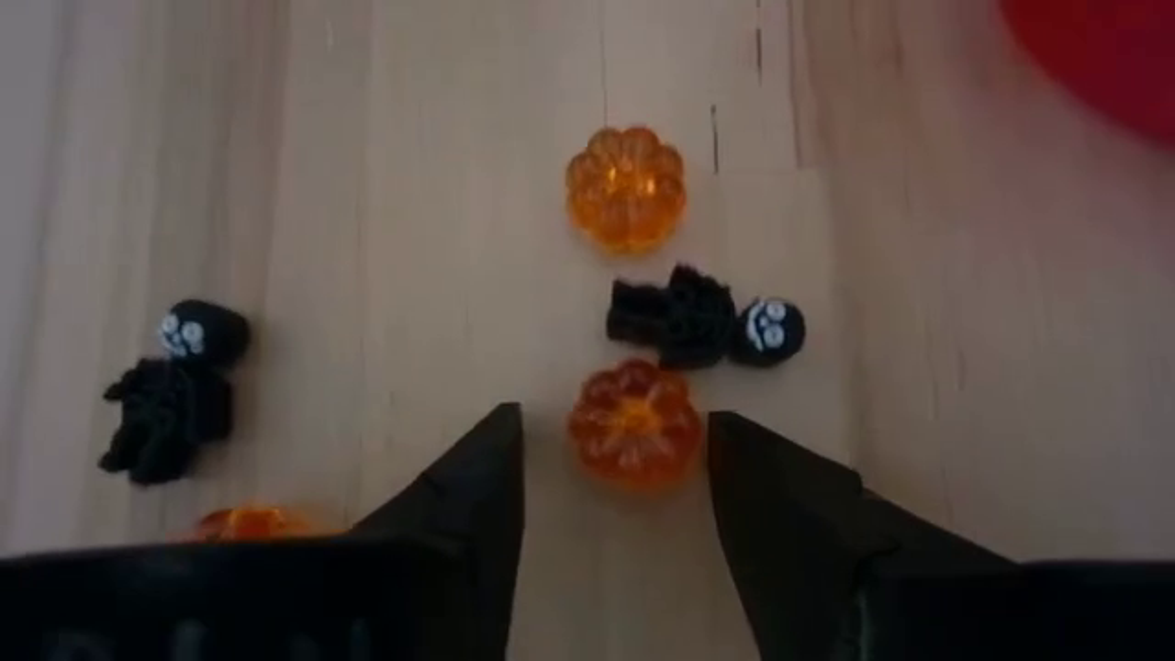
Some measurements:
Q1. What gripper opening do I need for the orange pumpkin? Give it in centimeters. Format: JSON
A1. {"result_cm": 2.3}

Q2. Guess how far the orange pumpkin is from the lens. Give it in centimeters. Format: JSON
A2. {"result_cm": 10.8}

